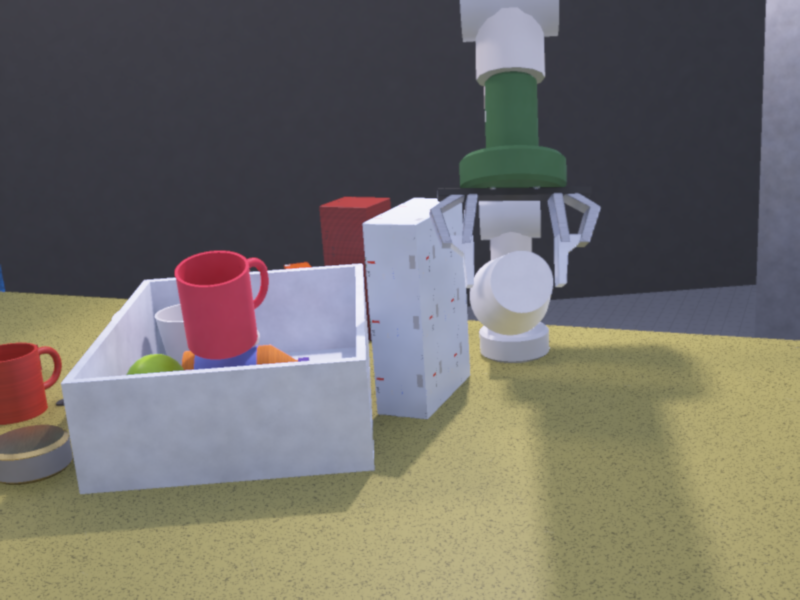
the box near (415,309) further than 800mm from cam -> Yes.
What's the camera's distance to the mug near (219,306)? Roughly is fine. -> 1087mm.
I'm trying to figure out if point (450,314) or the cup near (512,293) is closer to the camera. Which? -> The cup near (512,293).
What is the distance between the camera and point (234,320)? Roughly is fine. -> 1104mm.
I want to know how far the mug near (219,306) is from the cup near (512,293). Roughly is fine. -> 466mm.
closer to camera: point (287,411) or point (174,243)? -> Point (287,411).
